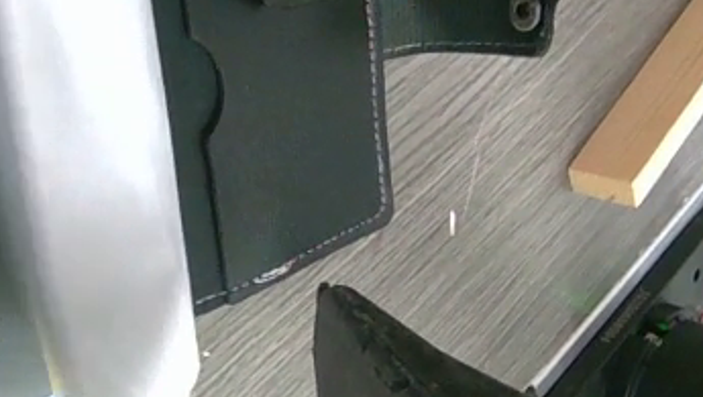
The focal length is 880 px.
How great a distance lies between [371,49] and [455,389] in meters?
0.132

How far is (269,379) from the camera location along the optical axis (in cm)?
23.3

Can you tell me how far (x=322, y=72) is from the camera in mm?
205

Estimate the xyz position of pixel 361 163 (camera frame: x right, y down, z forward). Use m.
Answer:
(0.002, -0.009, 0.226)

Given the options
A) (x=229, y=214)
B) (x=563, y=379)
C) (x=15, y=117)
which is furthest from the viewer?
(x=563, y=379)

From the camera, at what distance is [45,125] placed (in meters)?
0.142

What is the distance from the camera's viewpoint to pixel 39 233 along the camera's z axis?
14.7 cm

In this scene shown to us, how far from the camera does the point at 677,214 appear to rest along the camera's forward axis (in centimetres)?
41.5

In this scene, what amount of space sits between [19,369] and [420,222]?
0.443 ft

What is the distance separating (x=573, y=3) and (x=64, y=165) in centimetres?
20.2

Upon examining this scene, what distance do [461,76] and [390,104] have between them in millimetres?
32

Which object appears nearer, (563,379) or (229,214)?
(229,214)

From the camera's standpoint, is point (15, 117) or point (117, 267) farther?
point (117, 267)

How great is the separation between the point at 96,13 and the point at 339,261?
0.380ft

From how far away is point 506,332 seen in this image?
0.325 m

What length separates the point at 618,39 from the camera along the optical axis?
0.330 metres

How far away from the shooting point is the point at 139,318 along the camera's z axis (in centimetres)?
17.1

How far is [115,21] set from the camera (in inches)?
5.86

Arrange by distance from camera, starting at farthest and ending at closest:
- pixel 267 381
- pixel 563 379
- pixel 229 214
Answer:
pixel 563 379 → pixel 267 381 → pixel 229 214

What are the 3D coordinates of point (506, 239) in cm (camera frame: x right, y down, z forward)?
(4.9, 1.3, 30.8)

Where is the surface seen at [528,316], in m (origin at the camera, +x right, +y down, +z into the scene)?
(0.061, 0.042, 0.334)

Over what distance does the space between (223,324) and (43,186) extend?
0.262 ft
